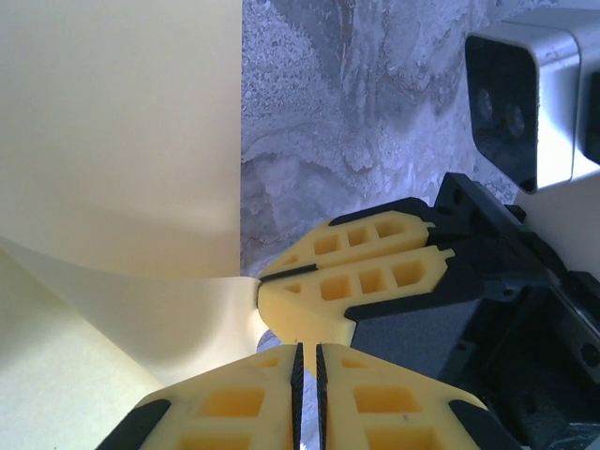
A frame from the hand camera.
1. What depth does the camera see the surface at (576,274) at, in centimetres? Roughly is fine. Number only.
11
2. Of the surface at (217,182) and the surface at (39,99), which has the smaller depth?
surface at (39,99)
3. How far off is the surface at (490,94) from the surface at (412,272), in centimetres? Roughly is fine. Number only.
6
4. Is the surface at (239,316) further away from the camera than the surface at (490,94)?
Yes.
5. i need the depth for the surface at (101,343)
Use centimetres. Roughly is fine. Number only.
10
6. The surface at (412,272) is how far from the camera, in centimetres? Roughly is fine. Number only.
12
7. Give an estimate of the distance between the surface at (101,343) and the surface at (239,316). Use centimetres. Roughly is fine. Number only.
5
